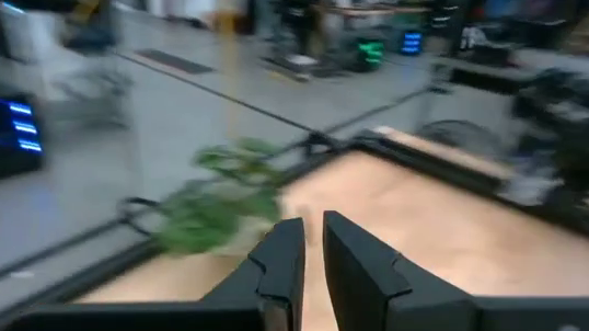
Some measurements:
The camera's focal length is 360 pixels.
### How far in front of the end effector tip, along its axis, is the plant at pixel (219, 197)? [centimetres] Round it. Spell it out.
Twenty-four centimetres

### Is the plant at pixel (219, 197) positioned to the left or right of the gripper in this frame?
Left

